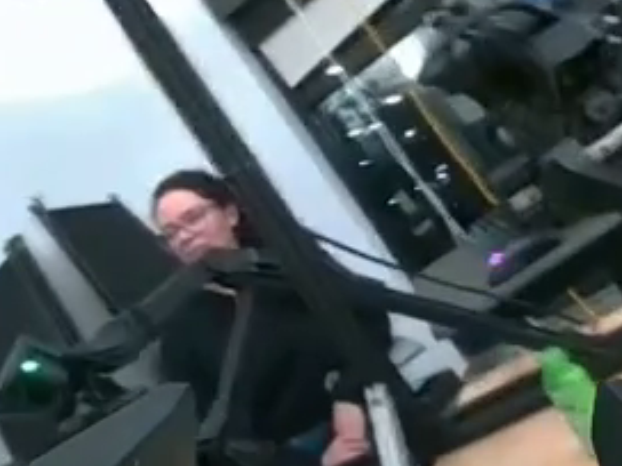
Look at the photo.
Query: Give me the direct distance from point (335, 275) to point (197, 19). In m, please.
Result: 3.174 meters
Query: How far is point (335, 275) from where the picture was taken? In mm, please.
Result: 809 millimeters
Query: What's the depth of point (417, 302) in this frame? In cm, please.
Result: 78.5 centimeters
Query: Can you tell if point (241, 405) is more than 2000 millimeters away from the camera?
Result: no
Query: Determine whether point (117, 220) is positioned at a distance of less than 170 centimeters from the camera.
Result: no
